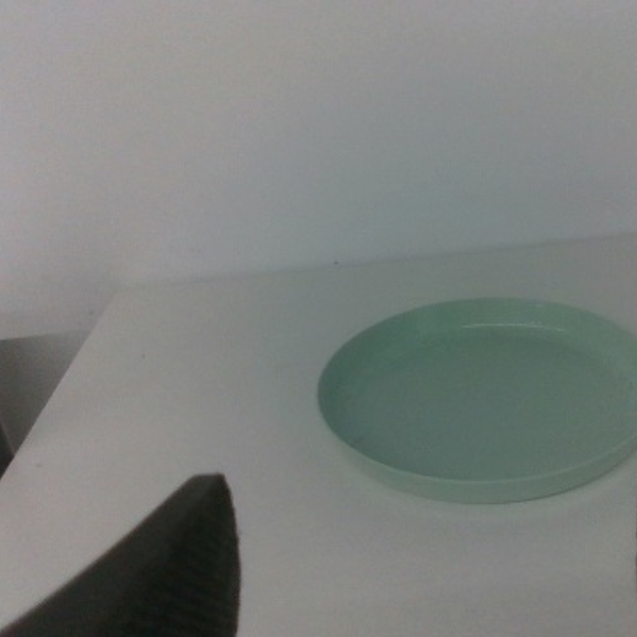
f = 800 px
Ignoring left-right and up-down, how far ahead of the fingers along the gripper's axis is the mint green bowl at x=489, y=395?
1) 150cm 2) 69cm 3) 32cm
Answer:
3
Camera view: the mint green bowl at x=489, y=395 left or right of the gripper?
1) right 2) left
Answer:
1
